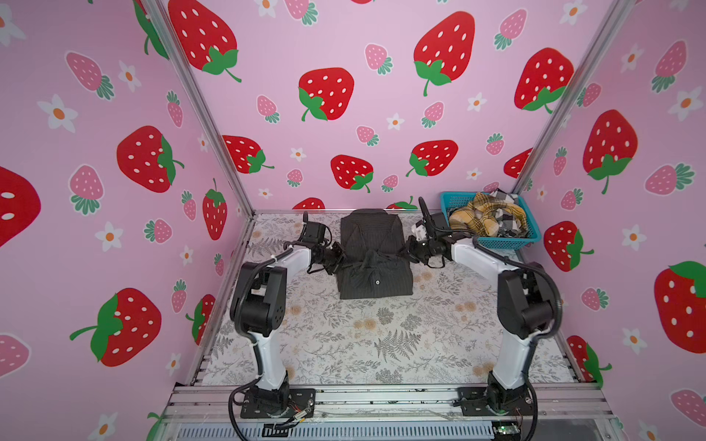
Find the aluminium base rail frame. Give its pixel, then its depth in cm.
(190, 412), 73.9 cm
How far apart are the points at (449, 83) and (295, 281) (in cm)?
85.9
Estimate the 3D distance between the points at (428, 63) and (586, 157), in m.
0.57
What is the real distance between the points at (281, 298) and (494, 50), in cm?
90.2
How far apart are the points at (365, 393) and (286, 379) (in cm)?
24.6
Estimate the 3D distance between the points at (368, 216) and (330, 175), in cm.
24.0
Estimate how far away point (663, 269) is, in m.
0.60
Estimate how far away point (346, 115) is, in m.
0.93
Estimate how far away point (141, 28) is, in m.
0.67
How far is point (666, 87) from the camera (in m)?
0.60
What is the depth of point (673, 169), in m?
0.58
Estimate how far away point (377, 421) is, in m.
0.73
